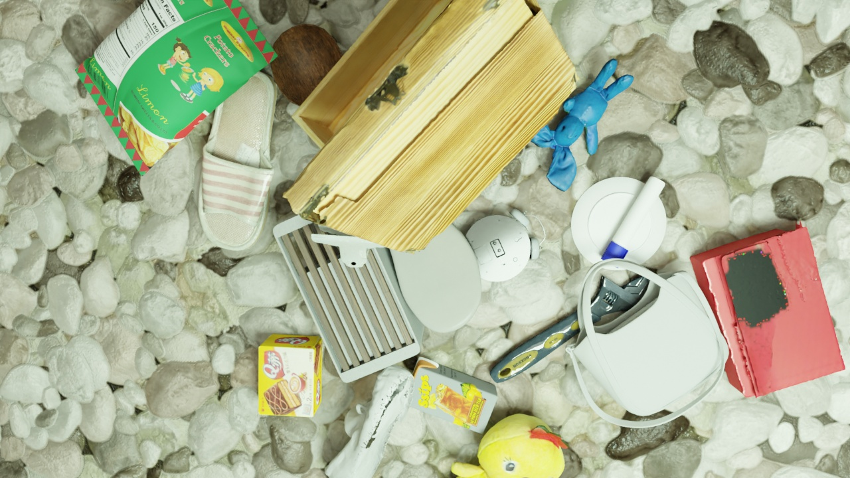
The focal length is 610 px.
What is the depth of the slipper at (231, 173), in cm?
86.9
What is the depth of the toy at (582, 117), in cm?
83.2
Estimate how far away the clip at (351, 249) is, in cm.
77.1
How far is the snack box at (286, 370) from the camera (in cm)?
89.8
